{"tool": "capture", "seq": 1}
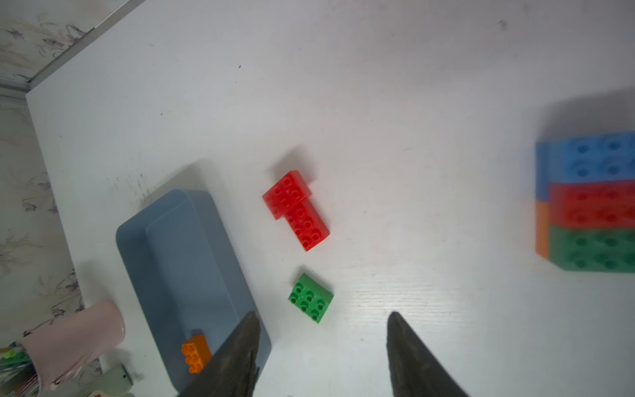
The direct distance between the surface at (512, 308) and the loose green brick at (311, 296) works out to 0.21 meters.
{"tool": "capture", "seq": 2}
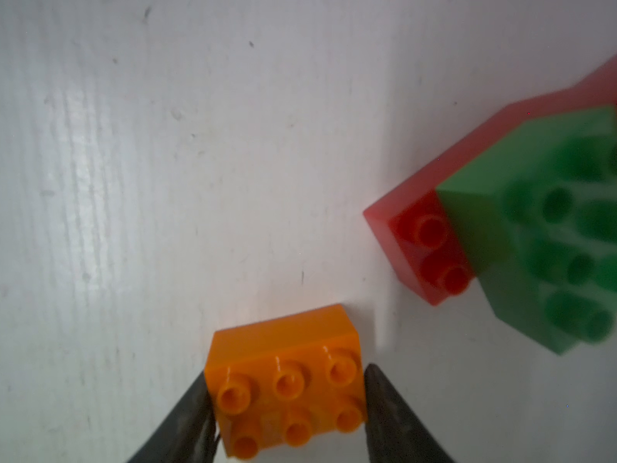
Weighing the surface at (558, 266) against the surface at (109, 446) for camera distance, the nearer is the surface at (558, 266).
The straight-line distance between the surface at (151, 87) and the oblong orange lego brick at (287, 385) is 0.09 meters.
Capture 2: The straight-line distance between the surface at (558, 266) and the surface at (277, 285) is 0.07 meters.
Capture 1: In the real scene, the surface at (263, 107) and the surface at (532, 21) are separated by 0.27 meters, point to point.
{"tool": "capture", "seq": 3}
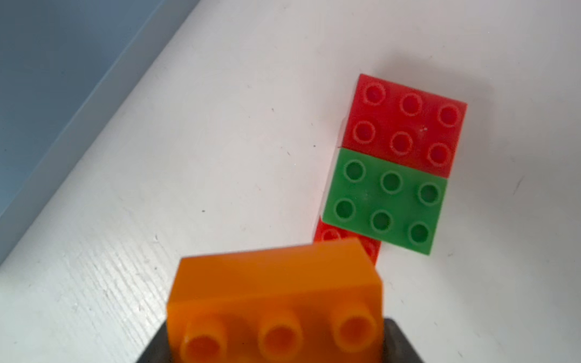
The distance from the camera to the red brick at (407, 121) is 0.16 meters.
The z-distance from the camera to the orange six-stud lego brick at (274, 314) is 0.07 meters.
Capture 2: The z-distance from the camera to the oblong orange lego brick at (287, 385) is 0.08 meters.
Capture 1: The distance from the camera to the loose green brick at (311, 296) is 0.27 meters.
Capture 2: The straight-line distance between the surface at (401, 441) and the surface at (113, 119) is 0.11 meters.
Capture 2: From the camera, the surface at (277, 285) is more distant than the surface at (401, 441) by 0.03 meters.
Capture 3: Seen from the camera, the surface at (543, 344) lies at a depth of 0.20 meters.
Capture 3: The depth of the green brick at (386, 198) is 0.16 meters.
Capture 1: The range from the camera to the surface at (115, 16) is 0.35 meters.
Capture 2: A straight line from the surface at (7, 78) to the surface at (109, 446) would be 0.12 meters long.
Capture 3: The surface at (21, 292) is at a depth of 0.21 meters.
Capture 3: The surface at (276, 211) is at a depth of 0.20 meters.
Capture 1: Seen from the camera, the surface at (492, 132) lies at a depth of 0.21 meters.
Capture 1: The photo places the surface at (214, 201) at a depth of 0.33 meters.
